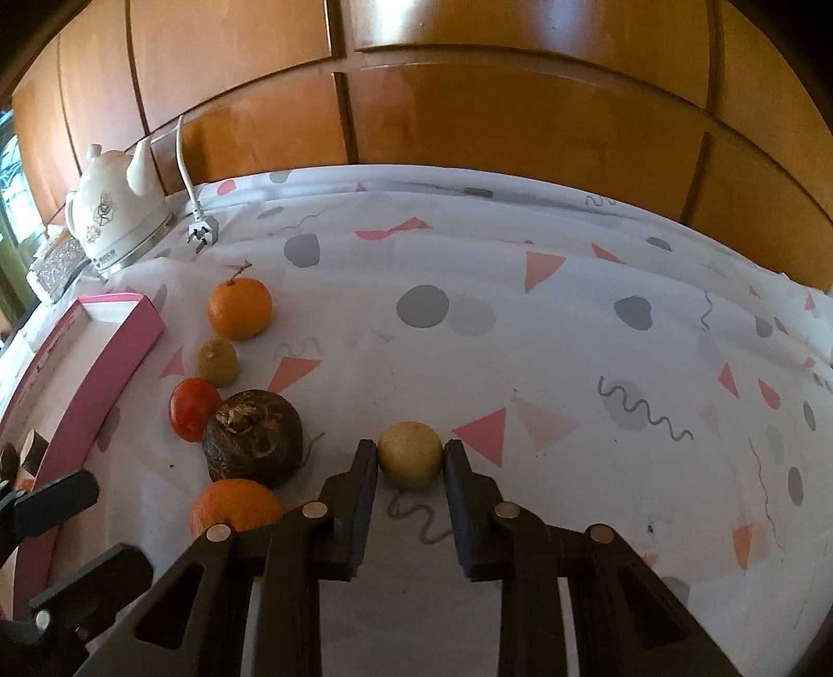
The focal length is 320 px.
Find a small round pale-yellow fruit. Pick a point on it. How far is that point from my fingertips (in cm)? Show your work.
Where the fingertips would meet: pixel (411, 451), depth ≈ 12.9 cm
Small round pale-yellow fruit: pixel (410, 454), depth ≈ 10.8 cm
Forward = object depth - fingertip depth = 10.8 - 12.9 = -2.1 cm
Right of the fingertips ≈ 0.0 cm
Down from the fingertips ≈ -0.5 cm
Straight-line distance = sqrt(forward^2 + right^2 + down^2) = sqrt((-2.1)^2 + 0.0^2 + (-0.5)^2) = 2.2 cm
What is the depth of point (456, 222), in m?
0.237
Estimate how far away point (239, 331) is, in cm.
16.3
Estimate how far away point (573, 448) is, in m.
0.125
